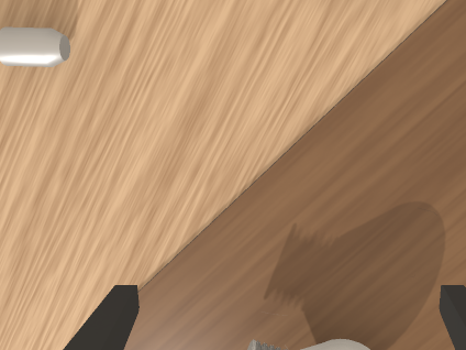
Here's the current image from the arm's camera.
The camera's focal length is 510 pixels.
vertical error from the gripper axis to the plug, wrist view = 6.1 centimeters up.
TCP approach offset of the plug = 11.8 centimeters.
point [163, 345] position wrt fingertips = 7.8 centimeters to the left, then 12.8 centimeters down, then 13.1 centimeters forward.
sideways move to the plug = 13.4 centimeters to the left.
